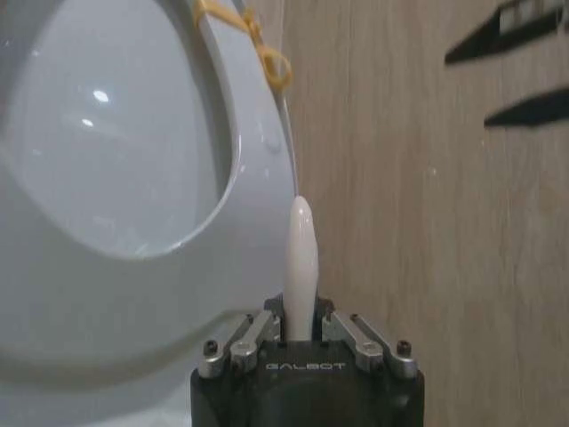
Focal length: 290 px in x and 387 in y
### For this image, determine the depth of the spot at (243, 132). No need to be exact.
13 inches

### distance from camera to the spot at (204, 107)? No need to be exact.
15 inches

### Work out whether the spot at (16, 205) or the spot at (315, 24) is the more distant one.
the spot at (315, 24)

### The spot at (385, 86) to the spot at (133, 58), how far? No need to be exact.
20 inches

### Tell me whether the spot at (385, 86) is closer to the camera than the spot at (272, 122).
no

